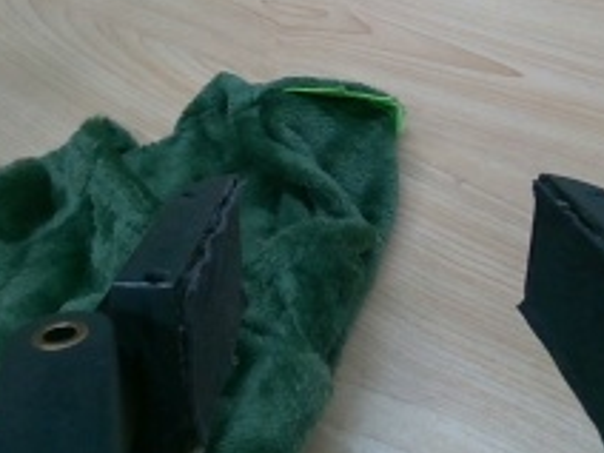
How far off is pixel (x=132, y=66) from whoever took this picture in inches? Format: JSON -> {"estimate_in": 11}
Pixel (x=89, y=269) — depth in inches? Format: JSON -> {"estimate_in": 8}
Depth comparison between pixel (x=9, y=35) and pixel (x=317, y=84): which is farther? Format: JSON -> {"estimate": "pixel (x=9, y=35)"}
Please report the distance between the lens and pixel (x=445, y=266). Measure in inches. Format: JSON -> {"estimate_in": 8}
